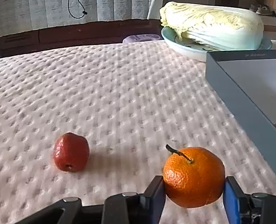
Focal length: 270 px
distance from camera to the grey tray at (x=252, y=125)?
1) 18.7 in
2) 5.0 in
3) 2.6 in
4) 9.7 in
4)
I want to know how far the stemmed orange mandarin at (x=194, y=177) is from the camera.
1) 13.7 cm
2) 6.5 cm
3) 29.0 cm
1)
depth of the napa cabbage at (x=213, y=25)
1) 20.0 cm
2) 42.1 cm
2)
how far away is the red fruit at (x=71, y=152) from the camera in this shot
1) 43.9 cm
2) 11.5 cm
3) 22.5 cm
3)
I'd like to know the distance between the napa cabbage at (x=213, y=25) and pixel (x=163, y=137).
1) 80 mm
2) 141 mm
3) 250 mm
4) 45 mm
3)
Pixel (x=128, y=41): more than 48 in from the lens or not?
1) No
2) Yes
2)
